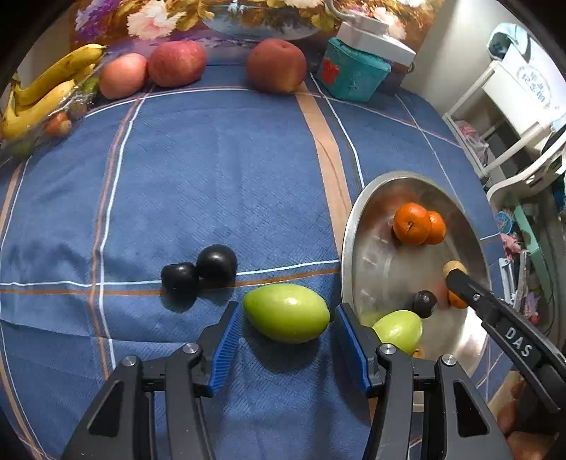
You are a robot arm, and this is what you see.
[request] depth check: the point at (x=317, y=218) vs the point at (x=306, y=356), which is farther
Answer in a sentence.
[reply] Between the point at (x=306, y=356) and the point at (x=317, y=218), the one that lies farther from the camera is the point at (x=317, y=218).
[request] Tell me the distance from the viewpoint to the point at (x=425, y=252). Answer in a sentence.
[reply] The camera is separated from the point at (x=425, y=252) by 20.5 centimeters.
[request] How far is the point at (x=156, y=154) from me, looking through this camera? Answer in a sentence.
[reply] The z-distance from the camera to the point at (x=156, y=154) is 15.9 centimeters.
[request] How much distance separates the camera from the point at (x=165, y=350)? Answer in a sentence.
[reply] The point at (x=165, y=350) appears at a camera distance of 12.0 centimeters.
[request] Straight-line distance, the point at (x=156, y=154) to the point at (x=306, y=356)? Answer in a sentence.
[reply] From the point at (x=156, y=154) to the point at (x=306, y=356) it is 21.2 centimeters.
[request] How far off is the point at (x=256, y=101) from whoever took this picture? Answer in a sentence.
[reply] Measured from the camera, the point at (x=256, y=101) is 20.6 centimeters away.
